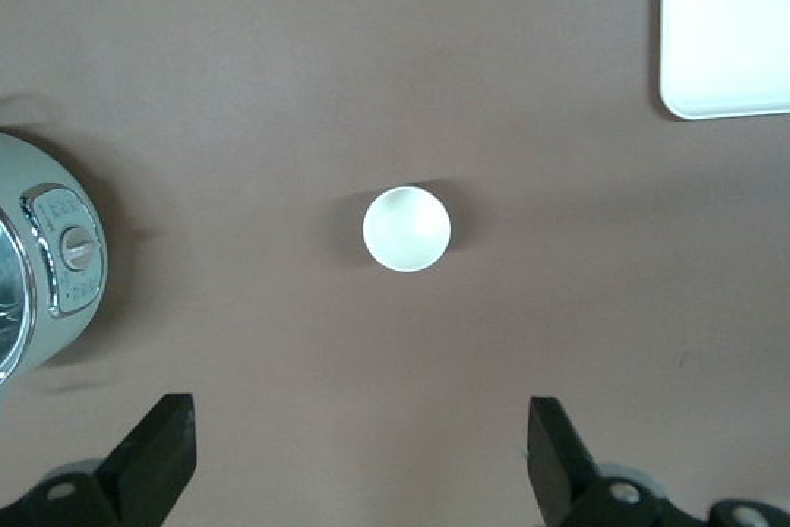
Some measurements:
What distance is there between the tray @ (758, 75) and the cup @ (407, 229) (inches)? 14.6 inches
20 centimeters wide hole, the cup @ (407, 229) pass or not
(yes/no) yes
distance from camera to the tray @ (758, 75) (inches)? 21.5 inches
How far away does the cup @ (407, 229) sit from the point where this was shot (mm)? 553 millimeters
